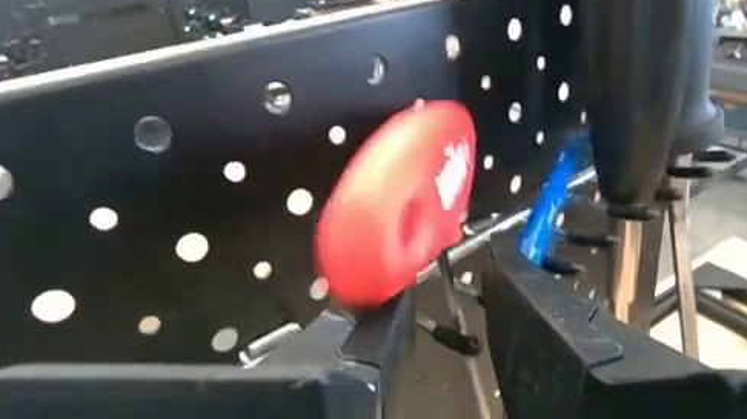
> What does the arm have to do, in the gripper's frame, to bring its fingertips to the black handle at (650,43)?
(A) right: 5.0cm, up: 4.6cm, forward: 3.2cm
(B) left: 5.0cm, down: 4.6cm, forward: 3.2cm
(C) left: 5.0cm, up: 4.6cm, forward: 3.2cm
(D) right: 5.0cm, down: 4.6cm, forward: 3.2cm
A
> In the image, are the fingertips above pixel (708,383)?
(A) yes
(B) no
A
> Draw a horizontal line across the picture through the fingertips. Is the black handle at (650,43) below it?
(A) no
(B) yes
A
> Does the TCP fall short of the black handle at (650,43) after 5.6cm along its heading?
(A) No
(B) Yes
A
